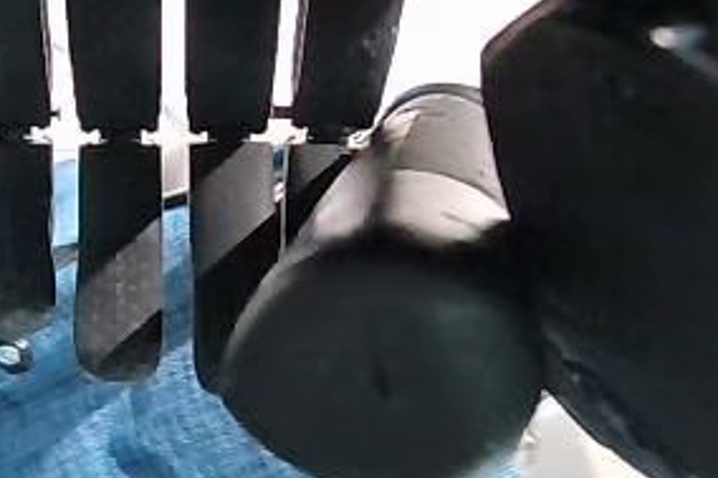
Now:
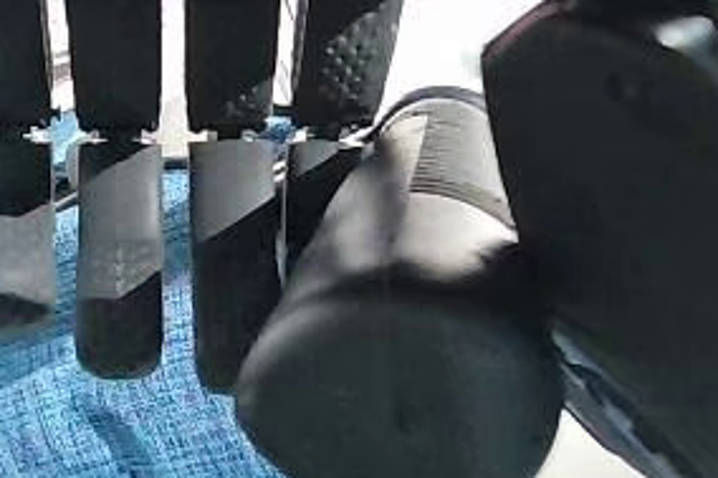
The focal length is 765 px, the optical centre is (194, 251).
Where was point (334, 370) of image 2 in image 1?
on the gripper
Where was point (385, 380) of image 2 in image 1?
on the gripper
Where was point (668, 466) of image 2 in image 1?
on the gripper
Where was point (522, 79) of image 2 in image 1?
on the gripper
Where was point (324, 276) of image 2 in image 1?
on the gripper
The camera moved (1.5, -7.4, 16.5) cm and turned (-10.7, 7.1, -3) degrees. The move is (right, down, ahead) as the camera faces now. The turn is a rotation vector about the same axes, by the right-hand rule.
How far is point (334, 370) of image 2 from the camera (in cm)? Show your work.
Same point in image 1: it moves with the camera, so can't triangulate
Depth by eye ≈ 7.0 cm
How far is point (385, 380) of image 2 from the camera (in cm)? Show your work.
Same point in image 1: it moves with the camera, so can't triangulate
Depth by eye ≈ 6.9 cm
